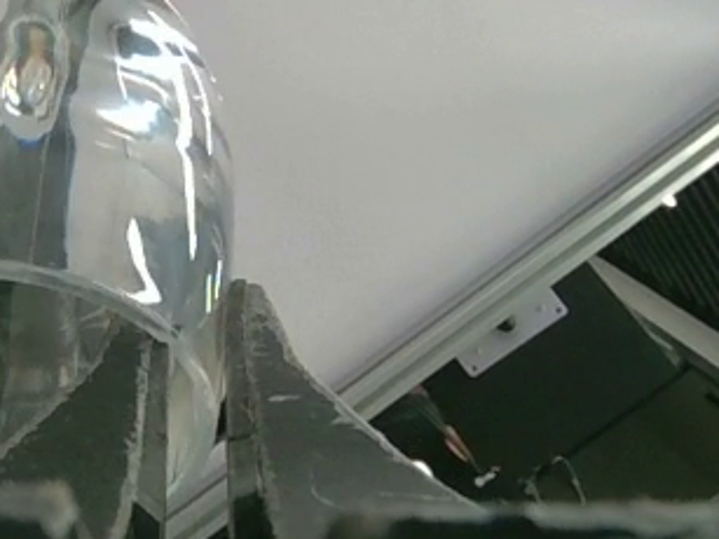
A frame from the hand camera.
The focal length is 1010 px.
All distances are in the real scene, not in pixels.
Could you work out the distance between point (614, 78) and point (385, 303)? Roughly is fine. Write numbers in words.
Twenty-six centimetres.
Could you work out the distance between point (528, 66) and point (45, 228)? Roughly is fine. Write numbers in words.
Seventy-three centimetres.
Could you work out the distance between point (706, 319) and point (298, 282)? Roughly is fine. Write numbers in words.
Four hundred eighty-three centimetres.
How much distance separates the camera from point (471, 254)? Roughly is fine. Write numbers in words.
Eighty-six centimetres.
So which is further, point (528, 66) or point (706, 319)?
Point (706, 319).
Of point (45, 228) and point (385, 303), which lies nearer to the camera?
Point (45, 228).
